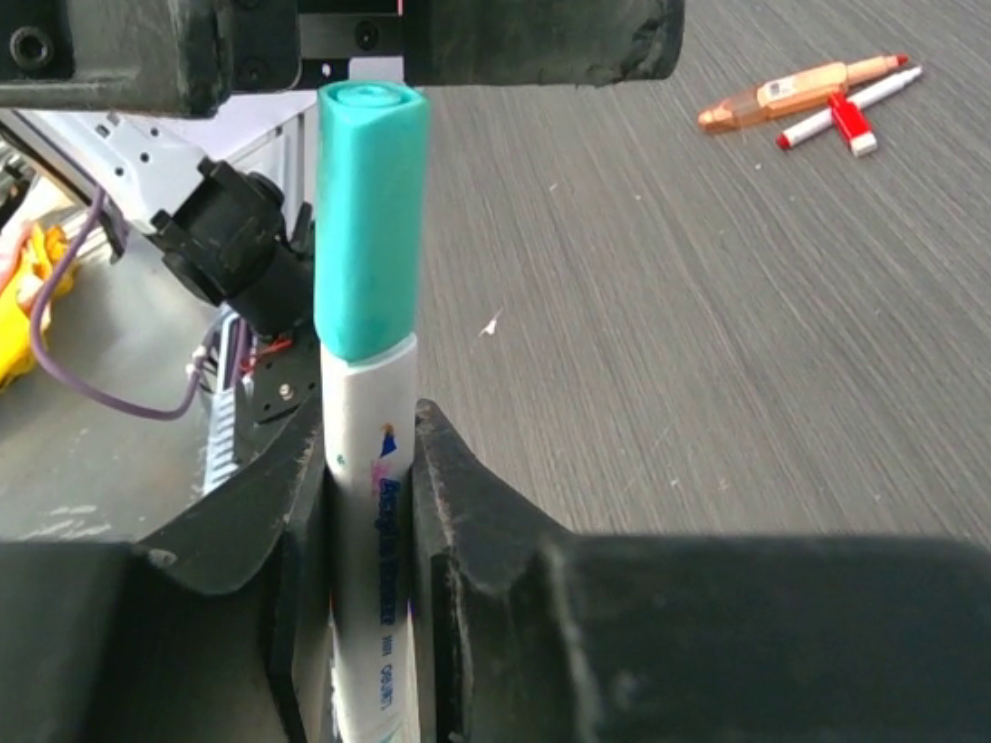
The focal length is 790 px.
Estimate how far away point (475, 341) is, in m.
0.512
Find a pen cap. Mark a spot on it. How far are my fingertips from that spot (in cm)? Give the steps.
Where the fingertips would meet: pixel (367, 413), depth ≈ 14.9 cm
Pen cap: pixel (374, 113), depth ≈ 8.0 cm
Forward = object depth - fingertip depth = 8.0 - 14.9 = -6.9 cm
Right of the fingertips ≈ 0.2 cm
Down from the fingertips ≈ -3.9 cm
Straight-line distance = √(forward² + right² + down²) = √((-6.9)² + 0.2² + (-3.9)²) = 7.9 cm
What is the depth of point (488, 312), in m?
0.520
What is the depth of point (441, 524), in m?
0.085
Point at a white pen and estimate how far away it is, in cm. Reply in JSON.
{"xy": [886, 86], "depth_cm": 44.2}
